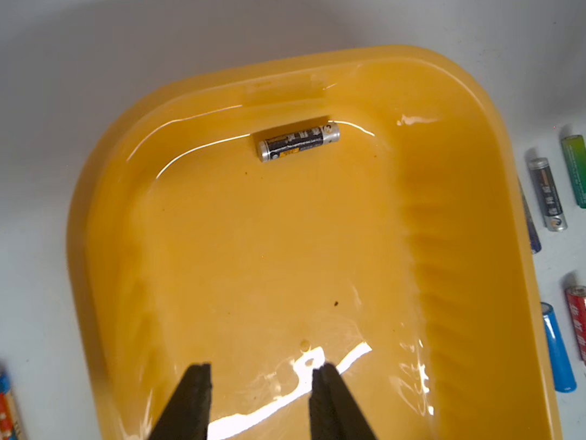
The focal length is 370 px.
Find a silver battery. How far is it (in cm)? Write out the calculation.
Pixel: (281, 145)
Opposite edges: (258, 152), (339, 128)
Apparent span = √((339 - 258)² + (152 - 128)²) = 84 px
Real span ≈ 4.3 cm
Depth = focal length · real span / apparent span = 370 · 4.3 / 84 = 18.9 cm
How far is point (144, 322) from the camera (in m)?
0.165
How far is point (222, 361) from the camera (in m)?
0.181
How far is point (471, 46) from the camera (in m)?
0.218
